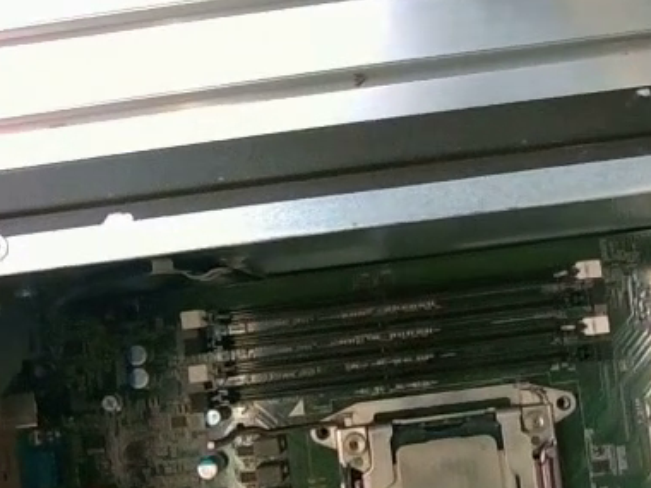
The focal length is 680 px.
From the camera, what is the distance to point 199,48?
0.311 metres

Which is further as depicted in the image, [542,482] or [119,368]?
[119,368]

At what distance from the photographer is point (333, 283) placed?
26.7cm

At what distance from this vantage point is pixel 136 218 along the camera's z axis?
124mm

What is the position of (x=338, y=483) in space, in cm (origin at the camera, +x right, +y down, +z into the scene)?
(0.5, 9.3, 25.8)

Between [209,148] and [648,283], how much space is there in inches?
7.81

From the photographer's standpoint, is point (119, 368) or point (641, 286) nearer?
point (641, 286)

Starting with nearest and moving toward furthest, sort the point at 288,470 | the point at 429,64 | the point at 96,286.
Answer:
the point at 96,286, the point at 288,470, the point at 429,64

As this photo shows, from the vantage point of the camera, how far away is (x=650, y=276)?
0.254m

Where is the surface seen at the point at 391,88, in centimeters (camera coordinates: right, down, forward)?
(2.9, -6.7, 30.0)

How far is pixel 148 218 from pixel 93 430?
0.585 ft

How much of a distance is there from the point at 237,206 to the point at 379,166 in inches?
1.01

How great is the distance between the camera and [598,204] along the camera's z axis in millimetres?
120

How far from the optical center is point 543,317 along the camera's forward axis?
254mm

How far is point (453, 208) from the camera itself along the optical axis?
0.385 feet

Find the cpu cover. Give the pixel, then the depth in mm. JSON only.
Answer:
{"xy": [364, 483], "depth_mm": 252}

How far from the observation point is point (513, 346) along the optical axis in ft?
0.836

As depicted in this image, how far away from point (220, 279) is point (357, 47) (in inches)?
4.69
